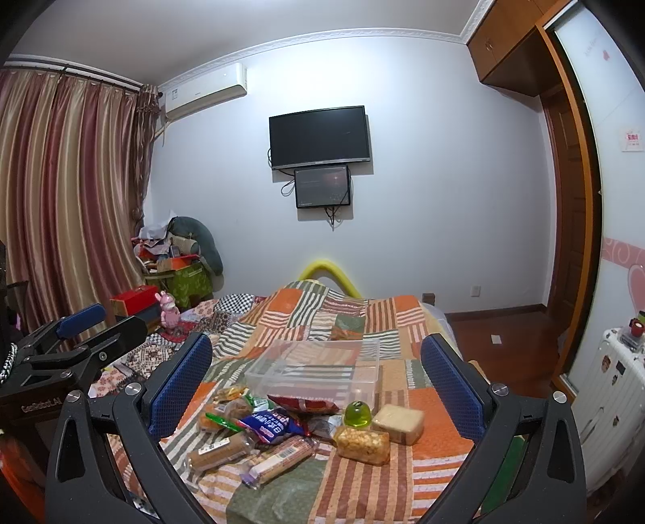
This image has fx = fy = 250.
### What's the depth to point (189, 347)?
[A] 10 centimetres
[B] 4 centimetres
[A] 10 centimetres

### Compute the depth of the green jelly cup at (356, 413) in camera coordinates.
[A] 65 centimetres
[B] 36 centimetres
[B] 36 centimetres

### Between point (118, 261) and the pale cake pack at (399, 417), which is further from where the shot was taken?
[A] the pale cake pack at (399, 417)
[B] point (118, 261)
[B] point (118, 261)

### distance camera the popcorn pack at (360, 443)
[A] 16 centimetres
[B] 27 centimetres
[C] 46 centimetres
[B] 27 centimetres

